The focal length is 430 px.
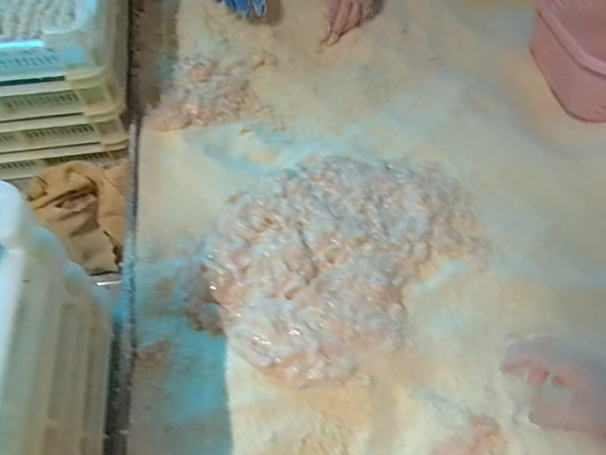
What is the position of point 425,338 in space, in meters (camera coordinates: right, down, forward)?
(0.141, 0.128, 0.498)

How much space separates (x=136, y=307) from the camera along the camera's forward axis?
48.7 cm

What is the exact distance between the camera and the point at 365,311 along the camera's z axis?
47.7 cm

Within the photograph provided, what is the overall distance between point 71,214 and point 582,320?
2.167ft

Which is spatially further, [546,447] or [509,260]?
[509,260]

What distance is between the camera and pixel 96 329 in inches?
15.93

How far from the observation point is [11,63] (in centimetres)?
51.2

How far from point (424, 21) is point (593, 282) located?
21.87 inches

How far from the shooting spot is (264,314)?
0.47 m

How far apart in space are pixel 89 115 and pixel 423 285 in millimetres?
492

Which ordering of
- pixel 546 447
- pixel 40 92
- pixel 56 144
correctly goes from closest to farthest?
1. pixel 546 447
2. pixel 40 92
3. pixel 56 144

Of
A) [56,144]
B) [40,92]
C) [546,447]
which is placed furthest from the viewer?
[56,144]

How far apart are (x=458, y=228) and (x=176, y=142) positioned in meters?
0.41

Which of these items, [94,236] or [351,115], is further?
[351,115]

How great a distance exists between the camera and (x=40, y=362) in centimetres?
29.8

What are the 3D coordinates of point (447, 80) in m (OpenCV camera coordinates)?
(0.246, -0.251, 0.734)

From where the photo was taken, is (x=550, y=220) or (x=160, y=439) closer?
(x=160, y=439)

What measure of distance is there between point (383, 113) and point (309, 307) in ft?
1.20

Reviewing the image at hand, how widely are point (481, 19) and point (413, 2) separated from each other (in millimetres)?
142

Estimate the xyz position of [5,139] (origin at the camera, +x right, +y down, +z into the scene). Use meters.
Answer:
(-0.413, -0.122, 0.597)

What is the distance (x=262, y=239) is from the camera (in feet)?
1.69

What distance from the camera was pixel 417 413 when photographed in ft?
1.51

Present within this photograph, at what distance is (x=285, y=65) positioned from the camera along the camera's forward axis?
72.1cm
